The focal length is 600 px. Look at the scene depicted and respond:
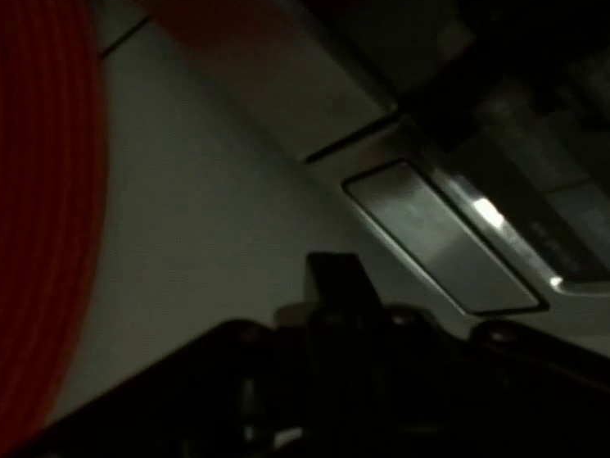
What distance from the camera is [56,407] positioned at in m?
0.150

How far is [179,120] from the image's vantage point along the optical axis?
0.191 m

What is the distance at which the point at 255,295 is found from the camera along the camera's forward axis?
194 mm

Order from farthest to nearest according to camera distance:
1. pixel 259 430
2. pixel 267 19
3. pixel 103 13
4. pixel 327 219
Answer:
pixel 327 219, pixel 103 13, pixel 267 19, pixel 259 430

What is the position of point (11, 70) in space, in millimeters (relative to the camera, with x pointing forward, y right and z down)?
(160, -82, -45)

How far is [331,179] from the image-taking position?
7.23 inches

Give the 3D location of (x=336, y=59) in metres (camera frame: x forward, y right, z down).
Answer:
(0.150, 0.007, -0.042)

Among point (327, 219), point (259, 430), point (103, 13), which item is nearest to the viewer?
point (259, 430)

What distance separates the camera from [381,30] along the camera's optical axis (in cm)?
13.9

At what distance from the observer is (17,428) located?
14.1 cm

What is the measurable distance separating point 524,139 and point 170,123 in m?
0.104

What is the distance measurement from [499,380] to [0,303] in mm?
117

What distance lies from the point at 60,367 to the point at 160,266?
0.136 ft

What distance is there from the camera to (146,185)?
18.0cm

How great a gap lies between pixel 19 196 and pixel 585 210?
5.61 inches

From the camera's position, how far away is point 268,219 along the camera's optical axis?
0.204 meters

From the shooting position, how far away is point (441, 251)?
185 millimetres

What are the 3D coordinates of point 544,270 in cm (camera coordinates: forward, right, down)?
(17.2, 6.4, 1.1)

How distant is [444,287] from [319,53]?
0.289 ft

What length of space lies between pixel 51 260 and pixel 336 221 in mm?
104

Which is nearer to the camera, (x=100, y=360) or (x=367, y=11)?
(x=367, y=11)

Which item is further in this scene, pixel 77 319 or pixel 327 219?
pixel 327 219
